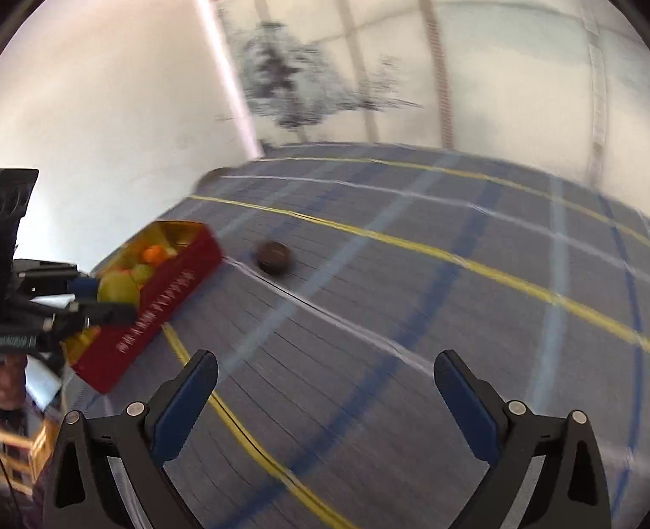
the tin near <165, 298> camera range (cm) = 24.4
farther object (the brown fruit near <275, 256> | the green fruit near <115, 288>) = brown fruit
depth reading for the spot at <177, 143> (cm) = 142.9
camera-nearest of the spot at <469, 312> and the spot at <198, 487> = spot at <198, 487>
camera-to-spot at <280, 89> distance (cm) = 127.4
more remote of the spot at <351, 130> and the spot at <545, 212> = spot at <351, 130>
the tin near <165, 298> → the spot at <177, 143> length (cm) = 166.8
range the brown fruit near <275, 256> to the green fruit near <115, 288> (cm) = 15.3
